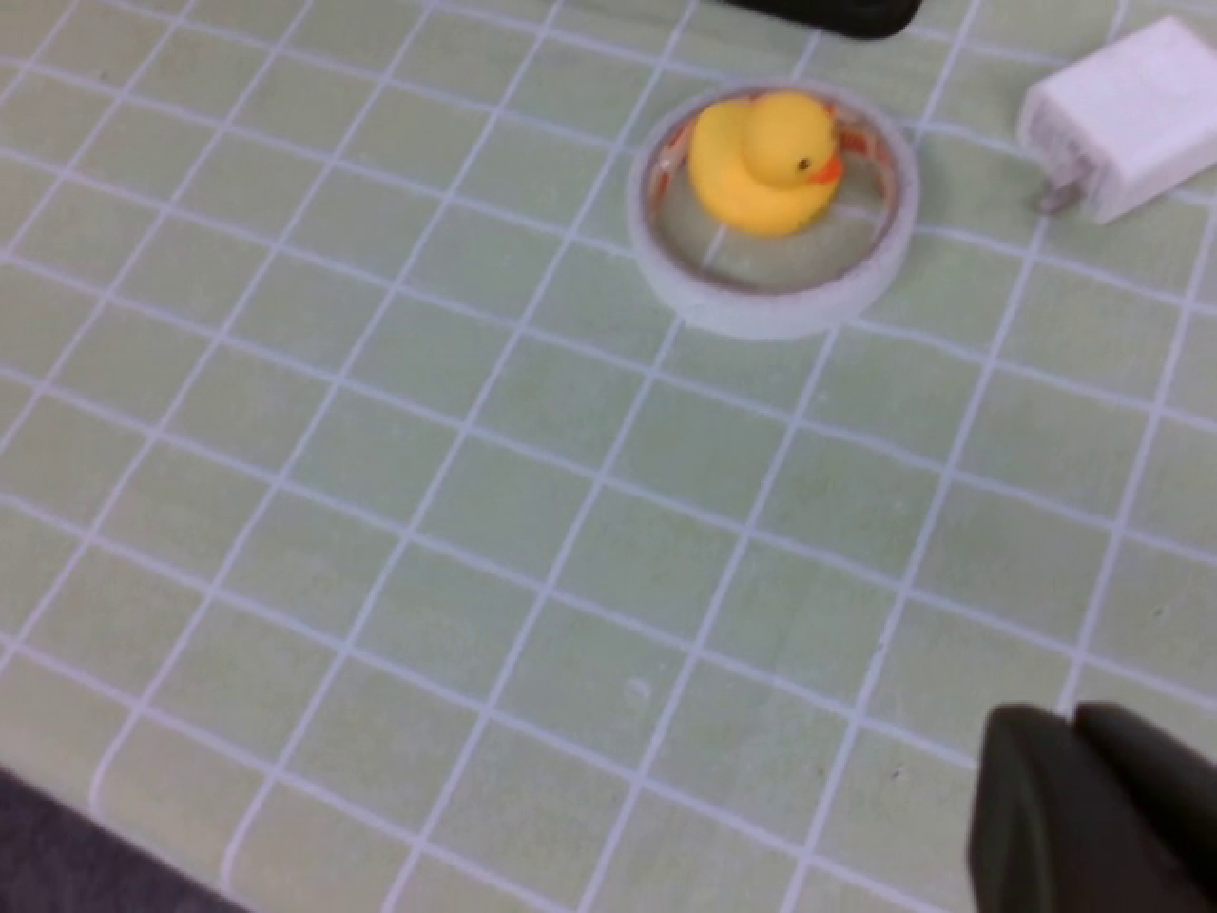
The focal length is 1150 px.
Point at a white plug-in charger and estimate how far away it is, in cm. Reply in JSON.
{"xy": [1117, 128], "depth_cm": 32.9}
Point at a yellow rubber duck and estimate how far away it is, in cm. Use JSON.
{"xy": [767, 170], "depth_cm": 33.2}
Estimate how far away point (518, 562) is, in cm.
32.2
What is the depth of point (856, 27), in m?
0.381
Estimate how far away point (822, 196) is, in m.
0.343
